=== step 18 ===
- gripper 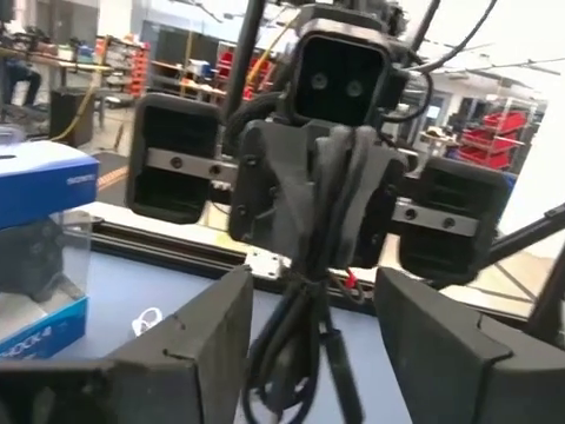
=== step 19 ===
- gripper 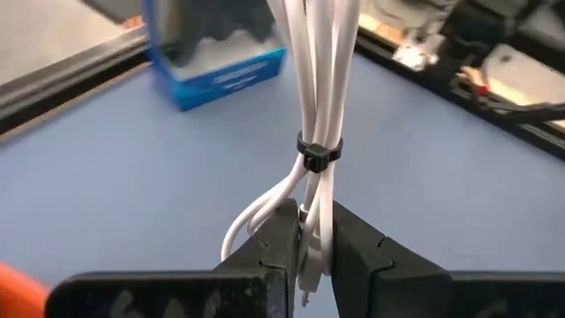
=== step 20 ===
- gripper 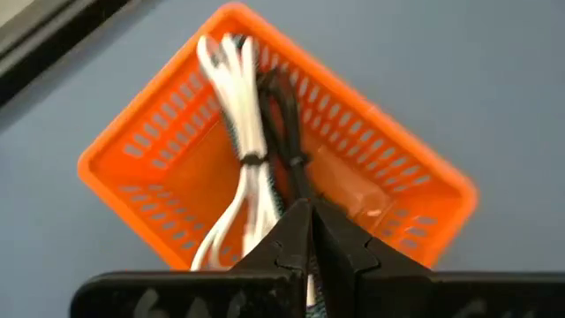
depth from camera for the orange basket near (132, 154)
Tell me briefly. About 0.15 meters.
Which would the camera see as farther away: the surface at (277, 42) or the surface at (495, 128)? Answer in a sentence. I think the surface at (495, 128).
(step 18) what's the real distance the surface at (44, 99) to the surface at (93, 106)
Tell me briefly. Just about 0.59 meters.
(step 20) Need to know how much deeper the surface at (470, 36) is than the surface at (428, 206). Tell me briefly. Approximately 0.04 meters.
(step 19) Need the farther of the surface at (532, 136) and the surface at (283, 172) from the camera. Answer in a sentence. The farther one is the surface at (532, 136).
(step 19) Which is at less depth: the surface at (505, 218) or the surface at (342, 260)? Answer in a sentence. It looks like the surface at (342, 260) is nearer.
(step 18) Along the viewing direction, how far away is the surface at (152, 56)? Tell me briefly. Maybe 4.46 meters.
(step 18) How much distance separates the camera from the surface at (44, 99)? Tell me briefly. Looks like 4.33 meters.
